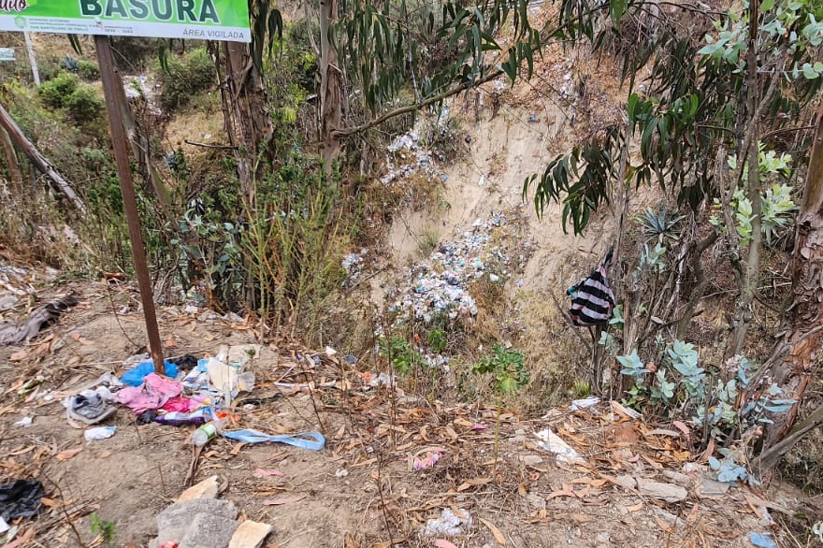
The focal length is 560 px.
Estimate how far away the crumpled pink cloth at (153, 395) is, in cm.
245.3
